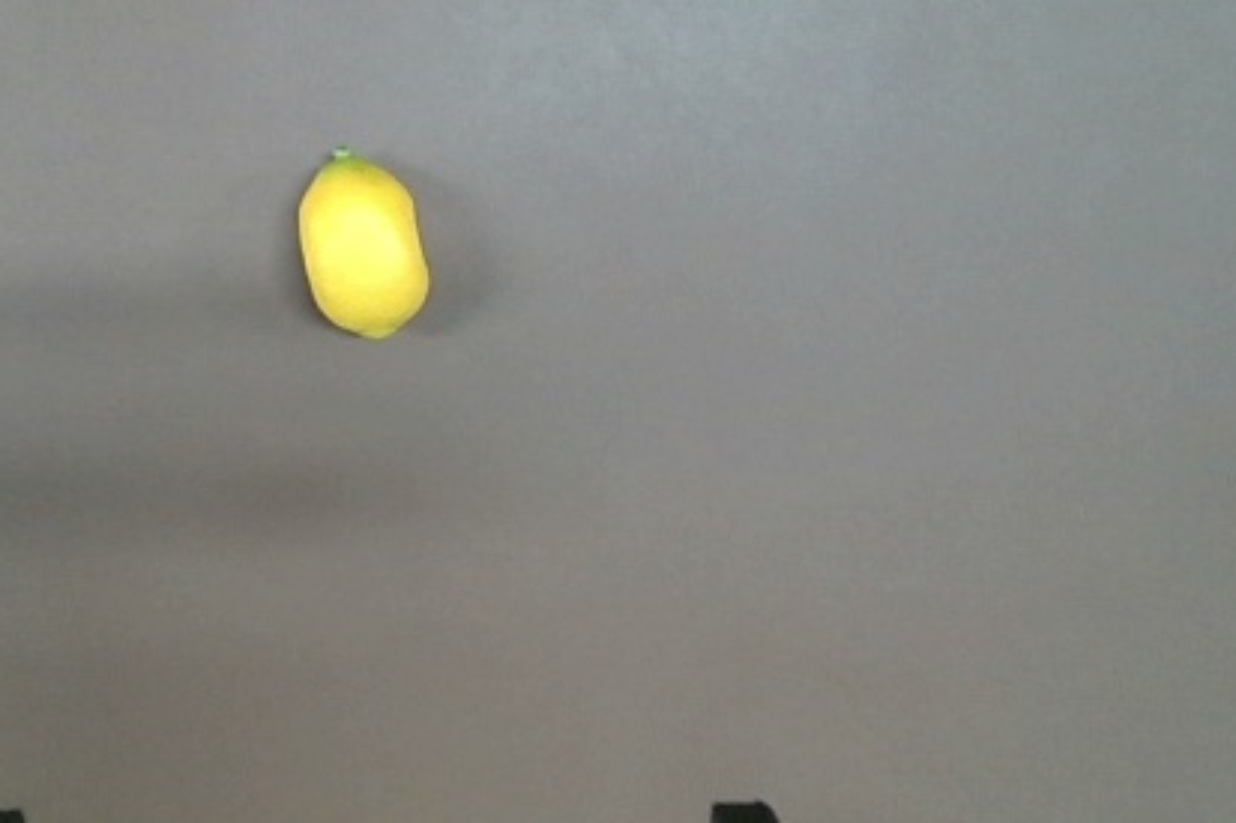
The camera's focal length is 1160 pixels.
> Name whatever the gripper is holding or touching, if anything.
Nothing.
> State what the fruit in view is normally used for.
Flavouring food and drinks.
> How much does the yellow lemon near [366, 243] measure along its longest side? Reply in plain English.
It's about 9.3 centimeters long.
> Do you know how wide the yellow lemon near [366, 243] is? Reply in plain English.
5.8 centimeters or so.
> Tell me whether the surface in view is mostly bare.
Yes, mostly bare.
